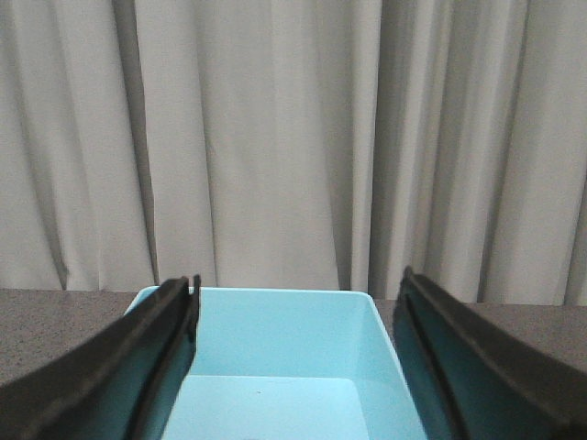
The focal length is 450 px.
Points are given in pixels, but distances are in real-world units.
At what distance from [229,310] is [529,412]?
0.44m

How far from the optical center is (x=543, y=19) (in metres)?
0.61

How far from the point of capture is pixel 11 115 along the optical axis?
0.62m

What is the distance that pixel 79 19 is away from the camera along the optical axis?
0.57 m

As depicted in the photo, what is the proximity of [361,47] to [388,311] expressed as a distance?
0.38m

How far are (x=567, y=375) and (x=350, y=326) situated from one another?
42.8 cm

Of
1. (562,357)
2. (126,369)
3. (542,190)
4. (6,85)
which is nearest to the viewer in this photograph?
(126,369)

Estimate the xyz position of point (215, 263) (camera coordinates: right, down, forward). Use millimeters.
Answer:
(-121, 99, 694)

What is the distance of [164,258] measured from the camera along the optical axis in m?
0.67

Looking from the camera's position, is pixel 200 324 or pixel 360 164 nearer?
pixel 200 324

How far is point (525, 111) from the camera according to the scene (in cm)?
65.5

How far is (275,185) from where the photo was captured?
2.157ft

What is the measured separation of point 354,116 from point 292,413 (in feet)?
1.29

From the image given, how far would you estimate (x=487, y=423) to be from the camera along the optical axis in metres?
0.07

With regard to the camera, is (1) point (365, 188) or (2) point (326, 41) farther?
(1) point (365, 188)

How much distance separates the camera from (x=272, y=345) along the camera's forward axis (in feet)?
1.60

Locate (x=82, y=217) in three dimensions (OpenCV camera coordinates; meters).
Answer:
(-0.313, 0.027, 0.669)
